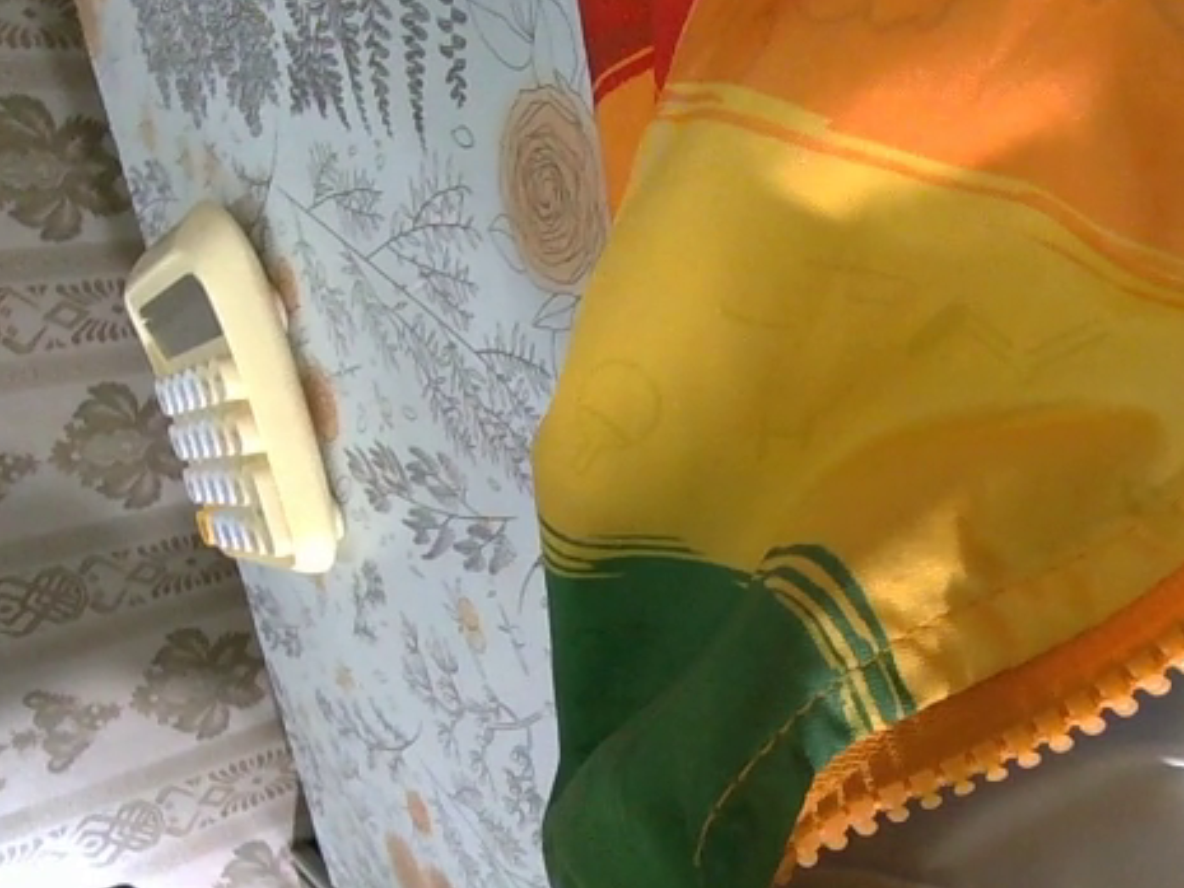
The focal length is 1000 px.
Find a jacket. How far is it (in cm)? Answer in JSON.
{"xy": [979, 349], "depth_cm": 10.7}
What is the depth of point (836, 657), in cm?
9.3
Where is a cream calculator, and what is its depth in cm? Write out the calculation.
Location: (227, 388)
Edge pixels: (178, 227), (290, 567)
Apparent span = √((290 - 178)² + (567 - 227)²) = 358 px
Actual span ≈ 12.0 cm
Distance = focal length · actual span / apparent span = 1000 · 12.0 / 358 = 33.5 cm
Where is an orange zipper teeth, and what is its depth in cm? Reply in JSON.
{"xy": [1182, 642], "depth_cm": 9.0}
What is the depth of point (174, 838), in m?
0.577
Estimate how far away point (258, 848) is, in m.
0.609
